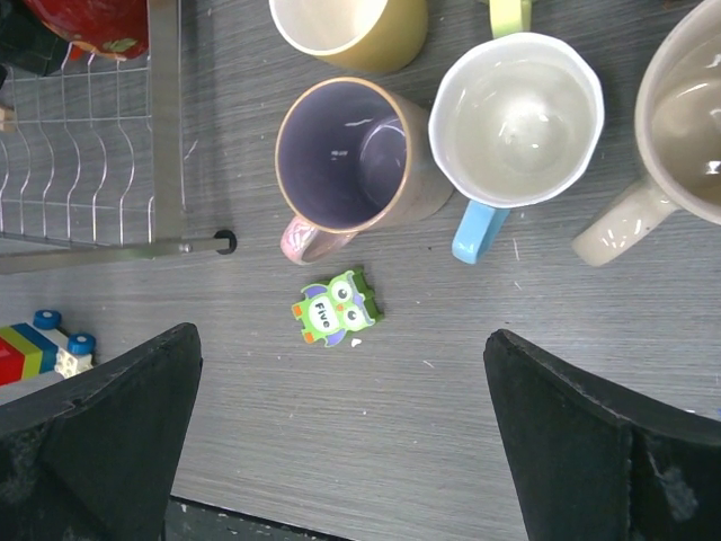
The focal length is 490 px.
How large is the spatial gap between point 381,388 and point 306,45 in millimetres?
270

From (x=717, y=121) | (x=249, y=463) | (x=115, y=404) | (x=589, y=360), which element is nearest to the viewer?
(x=115, y=404)

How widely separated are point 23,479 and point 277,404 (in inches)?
16.19

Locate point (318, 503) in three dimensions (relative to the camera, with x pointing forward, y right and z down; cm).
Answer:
(46.0, -4.0, 22.2)

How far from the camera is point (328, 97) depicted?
0.937 ft

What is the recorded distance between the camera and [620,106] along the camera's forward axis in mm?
315

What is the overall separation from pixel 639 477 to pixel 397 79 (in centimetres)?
34.9

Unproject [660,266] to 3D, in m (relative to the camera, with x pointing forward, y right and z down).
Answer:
(0.318, 0.195, -0.002)

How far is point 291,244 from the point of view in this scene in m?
0.318

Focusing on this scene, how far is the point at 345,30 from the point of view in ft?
1.161

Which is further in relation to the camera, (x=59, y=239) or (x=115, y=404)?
(x=59, y=239)

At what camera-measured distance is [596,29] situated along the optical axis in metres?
0.315

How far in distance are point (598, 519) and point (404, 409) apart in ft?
1.097

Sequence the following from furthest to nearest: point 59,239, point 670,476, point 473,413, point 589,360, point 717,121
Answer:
point 59,239
point 473,413
point 589,360
point 717,121
point 670,476

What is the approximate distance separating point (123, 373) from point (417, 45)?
1.045ft

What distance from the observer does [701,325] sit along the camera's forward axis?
0.313m

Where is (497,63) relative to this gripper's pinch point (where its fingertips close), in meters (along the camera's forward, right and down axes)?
(0.093, 0.073, -0.122)

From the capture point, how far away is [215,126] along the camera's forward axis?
448 mm

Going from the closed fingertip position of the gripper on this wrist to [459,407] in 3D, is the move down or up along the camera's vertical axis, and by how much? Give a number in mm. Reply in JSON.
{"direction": "down", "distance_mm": 90}

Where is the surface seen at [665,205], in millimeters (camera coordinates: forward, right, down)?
(206, 128, -27)

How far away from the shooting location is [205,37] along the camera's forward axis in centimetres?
44.0

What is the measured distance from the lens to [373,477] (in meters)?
0.431

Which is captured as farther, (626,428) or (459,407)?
(459,407)

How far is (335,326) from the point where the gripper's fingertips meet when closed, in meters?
0.257

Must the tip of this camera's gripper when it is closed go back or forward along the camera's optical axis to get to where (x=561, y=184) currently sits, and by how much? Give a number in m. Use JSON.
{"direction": "forward", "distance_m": 0.085}

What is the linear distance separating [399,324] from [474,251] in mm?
146

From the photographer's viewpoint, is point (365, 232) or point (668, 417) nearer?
point (668, 417)
